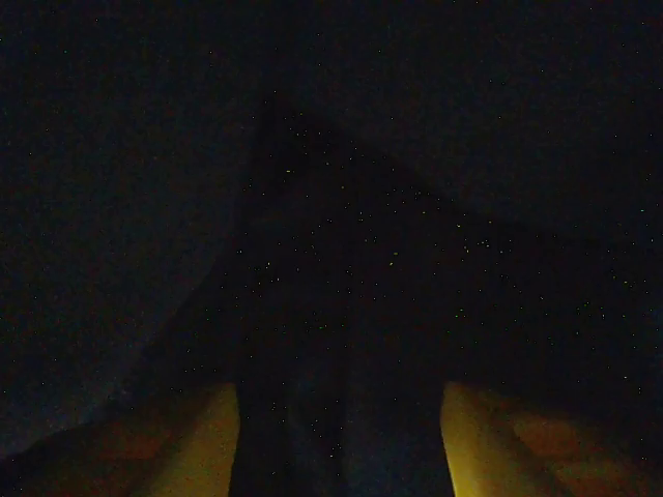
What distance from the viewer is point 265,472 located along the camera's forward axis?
0.435 feet

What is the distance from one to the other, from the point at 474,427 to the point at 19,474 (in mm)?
73

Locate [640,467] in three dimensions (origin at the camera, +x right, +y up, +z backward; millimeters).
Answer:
(44, -30, -57)

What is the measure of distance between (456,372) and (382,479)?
0.044m

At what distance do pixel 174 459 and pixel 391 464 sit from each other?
86 millimetres

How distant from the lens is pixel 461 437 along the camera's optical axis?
0.268 ft

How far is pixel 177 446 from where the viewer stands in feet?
0.210

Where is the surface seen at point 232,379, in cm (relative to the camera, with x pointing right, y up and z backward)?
(-3.7, -4.6, -14.8)

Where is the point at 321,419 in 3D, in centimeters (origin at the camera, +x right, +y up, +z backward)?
(-0.4, -5.8, -13.9)

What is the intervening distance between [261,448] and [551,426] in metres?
0.097

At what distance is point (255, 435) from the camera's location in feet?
0.453

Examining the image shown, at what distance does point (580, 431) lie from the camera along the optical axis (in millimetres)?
68

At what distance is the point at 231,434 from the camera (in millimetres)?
89

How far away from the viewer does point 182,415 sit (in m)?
0.075

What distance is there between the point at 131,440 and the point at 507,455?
0.064m

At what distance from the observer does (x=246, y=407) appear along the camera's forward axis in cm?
14.3

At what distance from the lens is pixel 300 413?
0.141 m
